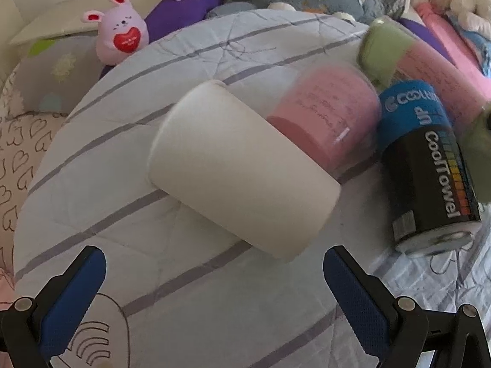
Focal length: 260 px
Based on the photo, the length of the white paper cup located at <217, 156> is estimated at 87 mm.
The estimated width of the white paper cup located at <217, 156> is 57 mm.
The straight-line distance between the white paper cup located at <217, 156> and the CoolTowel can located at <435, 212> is 121 mm.
